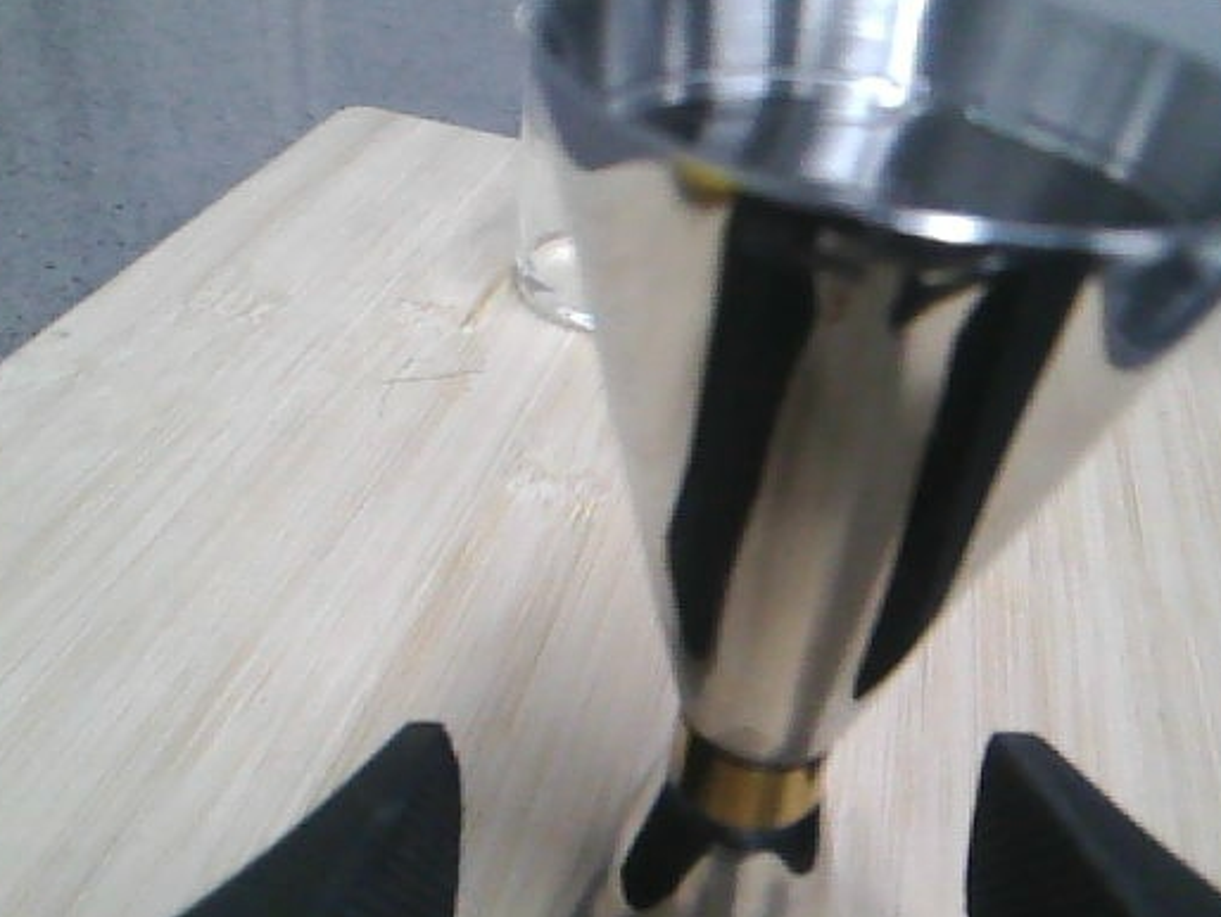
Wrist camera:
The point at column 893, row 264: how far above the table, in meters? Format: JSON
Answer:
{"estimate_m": 0.11}
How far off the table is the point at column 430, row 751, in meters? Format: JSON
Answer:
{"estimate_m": 0.05}
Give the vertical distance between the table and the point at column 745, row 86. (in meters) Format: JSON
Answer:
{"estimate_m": 0.11}
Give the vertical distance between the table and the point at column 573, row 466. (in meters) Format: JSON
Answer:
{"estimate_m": 0.00}
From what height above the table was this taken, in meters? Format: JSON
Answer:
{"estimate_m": 0.14}
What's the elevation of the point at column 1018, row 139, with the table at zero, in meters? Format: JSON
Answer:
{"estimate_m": 0.11}
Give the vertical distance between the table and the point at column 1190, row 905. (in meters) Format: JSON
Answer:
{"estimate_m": 0.07}
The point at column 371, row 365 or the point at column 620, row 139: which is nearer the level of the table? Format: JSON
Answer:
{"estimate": "point at column 371, row 365"}
